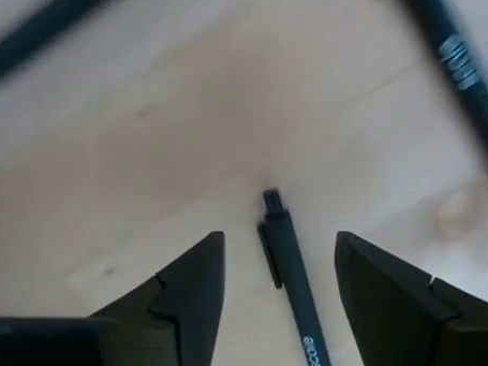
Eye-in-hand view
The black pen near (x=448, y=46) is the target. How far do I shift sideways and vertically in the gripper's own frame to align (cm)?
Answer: Move the gripper 6.2cm right and 6.0cm up.
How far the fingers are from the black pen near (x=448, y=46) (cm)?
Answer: About 9.2cm straight-line.
